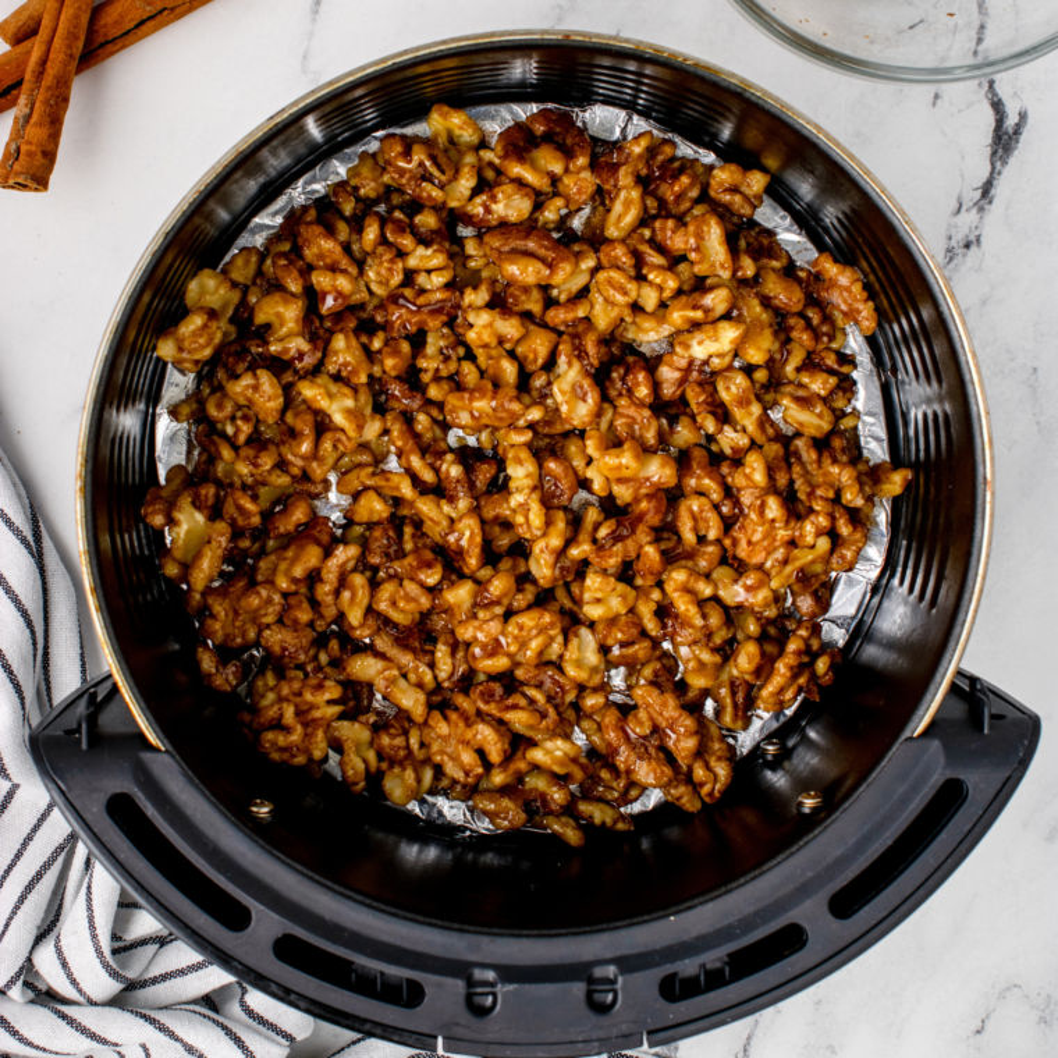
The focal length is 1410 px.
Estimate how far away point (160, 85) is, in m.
0.352
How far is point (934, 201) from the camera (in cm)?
35.3
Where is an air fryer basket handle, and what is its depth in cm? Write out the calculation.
Pixel: (483, 973)
Endpoints: (142, 897), (977, 841)
Span in pixels = √((977 - 142)² + (897 - 841)²) = 837 px
True span ≈ 17.7 cm
Depth = focal length · true span / span in pixels = 1410 · 17.7 / 837 = 29.8 cm
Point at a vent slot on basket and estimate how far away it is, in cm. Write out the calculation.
Pixel: (734, 965)
Endpoints: (661, 996), (808, 934)
Span in pixels = √((808 - 661)² + (996 - 934)²) = 160 px
True span ≈ 3.4 cm
Depth = focal length · true span / span in pixels = 1410 · 3.4 / 160 = 30.0 cm
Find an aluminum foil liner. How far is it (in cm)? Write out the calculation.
Pixel: (333, 504)
Endpoints: (277, 198), (862, 610)
Span in pixels = √((862 - 277)² + (610 - 198)²) = 716 px
True span ≈ 17.5 cm
Depth = focal length · true span / span in pixels = 1410 · 17.5 / 716 = 34.5 cm
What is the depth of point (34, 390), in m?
0.360
